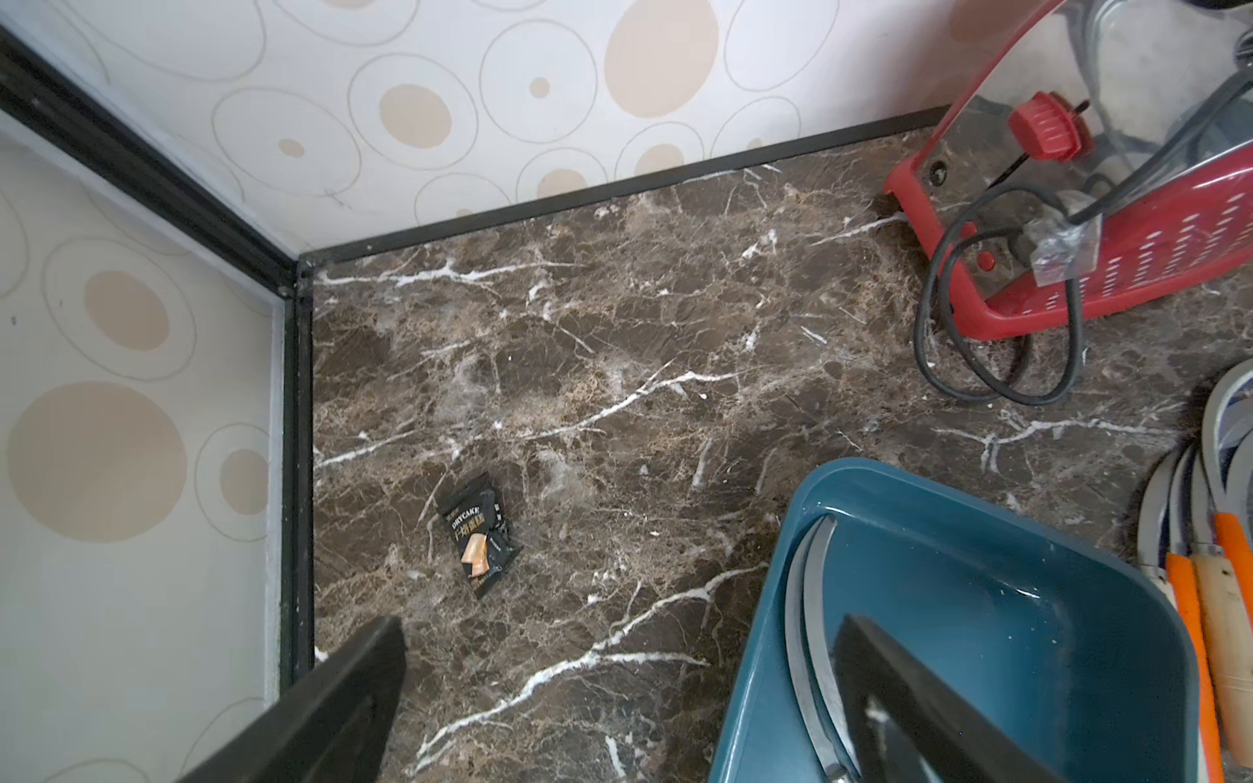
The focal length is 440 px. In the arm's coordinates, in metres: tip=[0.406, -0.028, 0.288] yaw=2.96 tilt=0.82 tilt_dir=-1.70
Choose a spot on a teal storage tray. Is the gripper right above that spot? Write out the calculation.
Teal storage tray: pixel (984, 590)
Spot straight below the gripper: (641, 581)
Offset right in the image ~ 0.264 m
Offset up in the image ~ -0.006 m
Image right, in the arm's axes = (cos(yaw), sin(yaw)) = (cos(2.96), sin(2.96)) = (-0.984, 0.181)
Image up, in the arm's axes = (-sin(yaw), cos(yaw)) = (-0.181, -0.984)
Move = offset right * image right + offset up * image up = 0.264 * (-0.984, 0.181) + (-0.006) * (-0.181, -0.984) = (-0.259, 0.054) m
Target = tip + move = (0.406, -0.028) + (-0.259, 0.054) = (0.147, 0.026) m
Length of the move = sqrt((-0.259)**2 + 0.054**2) = 0.265 m
Lined up (within 0.02 m)? 0.265 >= 0.02, so no
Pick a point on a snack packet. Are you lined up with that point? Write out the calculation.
Snack packet: pixel (478, 536)
Spot straight below the gripper: (641, 581)
Offset right in the image ~ -0.129 m
Offset up in the image ~ 0.033 m
Image right, in the arm's axes = (cos(yaw), sin(yaw)) = (cos(2.96), sin(2.96)) = (-0.984, 0.181)
Image up, in the arm's axes = (-sin(yaw), cos(yaw)) = (-0.181, -0.984)
Move = offset right * image right + offset up * image up = -0.129 * (-0.984, 0.181) + 0.033 * (-0.181, -0.984) = (0.121, -0.056) m
Target = tip + move = (0.406, -0.028) + (0.121, -0.056) = (0.527, -0.084) m
Length of the move = sqrt(0.121**2 + (-0.056)**2) = 0.133 m
Lined up (within 0.02 m)? 0.133 >= 0.02, so no
